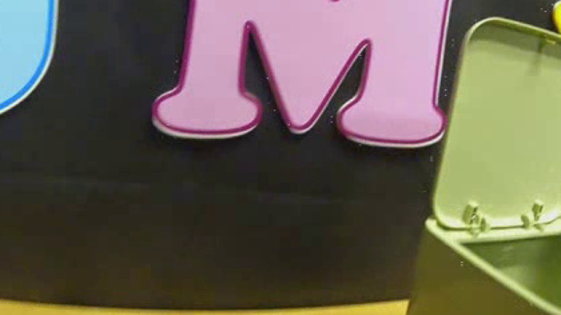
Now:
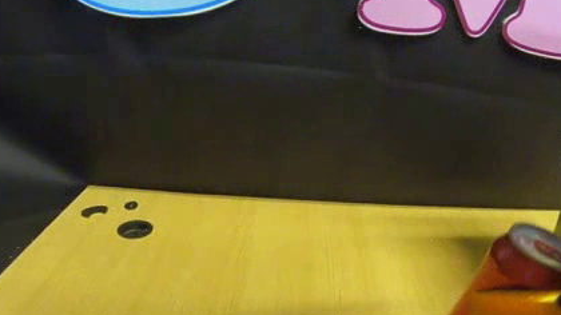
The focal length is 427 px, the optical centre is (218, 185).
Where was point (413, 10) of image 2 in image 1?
[221, 106]
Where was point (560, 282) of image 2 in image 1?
moved
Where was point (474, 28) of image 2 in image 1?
[299, 122]
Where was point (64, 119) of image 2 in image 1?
out of view
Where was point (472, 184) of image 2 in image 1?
[316, 287]
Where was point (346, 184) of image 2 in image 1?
[167, 295]
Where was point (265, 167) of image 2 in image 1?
[74, 279]
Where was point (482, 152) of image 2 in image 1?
[324, 254]
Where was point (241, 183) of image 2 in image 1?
[53, 295]
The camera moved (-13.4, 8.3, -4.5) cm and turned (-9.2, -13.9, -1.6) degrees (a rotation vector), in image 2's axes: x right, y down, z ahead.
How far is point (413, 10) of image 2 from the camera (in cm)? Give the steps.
In image 1: (221, 106)
Lens distortion: too large to triangulate
Depth ≈ 46.4 cm
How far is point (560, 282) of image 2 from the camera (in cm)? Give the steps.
In image 1: it moved, so can't triangulate
Depth ≈ 17.7 cm
